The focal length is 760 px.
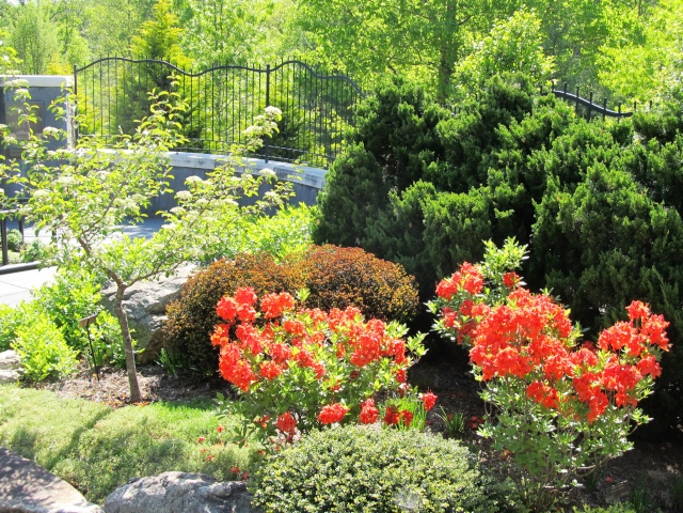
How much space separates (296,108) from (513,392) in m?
13.1

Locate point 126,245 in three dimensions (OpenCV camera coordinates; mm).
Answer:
(-2049, -107, 7266)

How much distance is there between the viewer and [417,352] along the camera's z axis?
425 centimetres

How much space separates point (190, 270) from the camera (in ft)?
22.0

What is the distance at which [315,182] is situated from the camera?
10625 millimetres

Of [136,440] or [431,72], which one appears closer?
[136,440]

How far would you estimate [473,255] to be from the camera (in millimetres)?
5469

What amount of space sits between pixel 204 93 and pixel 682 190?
1232 cm

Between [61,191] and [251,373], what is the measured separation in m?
2.30

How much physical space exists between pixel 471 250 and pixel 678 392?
167 cm

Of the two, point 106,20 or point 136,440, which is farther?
point 106,20

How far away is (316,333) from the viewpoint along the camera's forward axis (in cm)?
427

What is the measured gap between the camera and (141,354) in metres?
6.33

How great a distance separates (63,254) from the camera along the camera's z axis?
5.41 metres

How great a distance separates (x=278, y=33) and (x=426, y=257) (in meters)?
30.3

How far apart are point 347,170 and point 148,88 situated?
10628 mm

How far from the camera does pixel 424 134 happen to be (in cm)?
695

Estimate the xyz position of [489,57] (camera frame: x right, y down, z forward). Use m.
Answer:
(1.59, -2.14, 8.20)

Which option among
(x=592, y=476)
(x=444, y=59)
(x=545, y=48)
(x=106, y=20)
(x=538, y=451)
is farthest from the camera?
(x=106, y=20)

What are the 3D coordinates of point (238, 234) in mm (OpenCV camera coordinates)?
(-901, -191, 6668)

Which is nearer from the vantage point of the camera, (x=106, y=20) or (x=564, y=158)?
(x=564, y=158)

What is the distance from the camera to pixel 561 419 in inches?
137

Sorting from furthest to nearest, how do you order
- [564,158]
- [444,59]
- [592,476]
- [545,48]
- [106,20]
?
[106,20] → [545,48] → [444,59] → [564,158] → [592,476]
